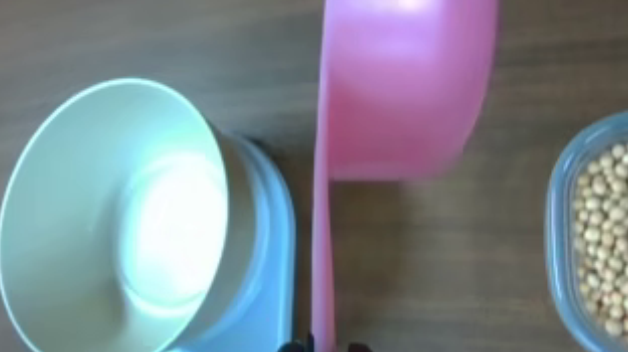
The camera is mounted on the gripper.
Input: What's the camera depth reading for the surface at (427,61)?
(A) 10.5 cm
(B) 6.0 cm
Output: A
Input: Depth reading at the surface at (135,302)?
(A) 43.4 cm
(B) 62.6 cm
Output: A
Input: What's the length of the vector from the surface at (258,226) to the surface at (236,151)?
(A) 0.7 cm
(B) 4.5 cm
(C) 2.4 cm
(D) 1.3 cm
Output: B
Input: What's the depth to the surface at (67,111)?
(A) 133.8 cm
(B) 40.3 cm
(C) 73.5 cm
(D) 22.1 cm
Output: B
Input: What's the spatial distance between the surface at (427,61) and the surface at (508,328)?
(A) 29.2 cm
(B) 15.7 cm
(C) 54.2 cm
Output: A
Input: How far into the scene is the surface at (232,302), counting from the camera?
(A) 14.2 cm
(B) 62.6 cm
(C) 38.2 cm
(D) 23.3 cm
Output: C
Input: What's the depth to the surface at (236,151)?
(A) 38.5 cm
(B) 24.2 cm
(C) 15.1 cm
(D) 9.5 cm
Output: A
